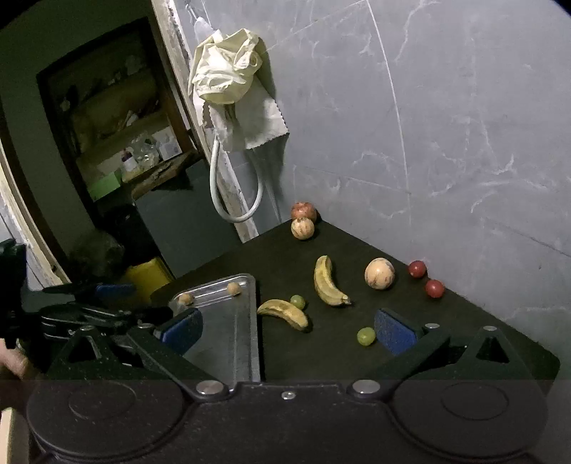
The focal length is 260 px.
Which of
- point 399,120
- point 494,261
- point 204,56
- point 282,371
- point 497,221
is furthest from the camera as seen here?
point 204,56

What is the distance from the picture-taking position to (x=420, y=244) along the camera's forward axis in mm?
417

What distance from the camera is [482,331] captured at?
0.075 metres

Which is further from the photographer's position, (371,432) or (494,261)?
(494,261)

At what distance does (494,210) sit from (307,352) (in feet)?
1.086

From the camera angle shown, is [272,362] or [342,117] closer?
[272,362]

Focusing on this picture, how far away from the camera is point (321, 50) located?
0.368 meters

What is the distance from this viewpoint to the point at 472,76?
0.195 m

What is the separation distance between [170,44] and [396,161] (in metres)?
0.809

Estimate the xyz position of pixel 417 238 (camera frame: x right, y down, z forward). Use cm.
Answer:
(21.9, -1.1, 41.9)

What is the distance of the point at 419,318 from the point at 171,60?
0.994 meters

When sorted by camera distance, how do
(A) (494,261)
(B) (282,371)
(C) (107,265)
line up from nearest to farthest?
(A) (494,261), (B) (282,371), (C) (107,265)

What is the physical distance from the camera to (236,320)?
0.474 m

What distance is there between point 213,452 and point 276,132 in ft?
2.224

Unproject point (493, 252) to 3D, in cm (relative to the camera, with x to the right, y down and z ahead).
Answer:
(27.8, 1.0, 28.5)

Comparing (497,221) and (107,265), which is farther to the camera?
(107,265)

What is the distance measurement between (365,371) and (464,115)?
35.0 cm

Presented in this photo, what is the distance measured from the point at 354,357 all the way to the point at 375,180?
29.7cm

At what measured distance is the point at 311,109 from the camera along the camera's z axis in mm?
490

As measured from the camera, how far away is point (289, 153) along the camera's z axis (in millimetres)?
676

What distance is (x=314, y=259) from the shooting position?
56.9 centimetres

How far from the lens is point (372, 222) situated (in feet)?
1.683

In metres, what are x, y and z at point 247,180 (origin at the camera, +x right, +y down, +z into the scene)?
(-0.147, -0.228, 0.919)
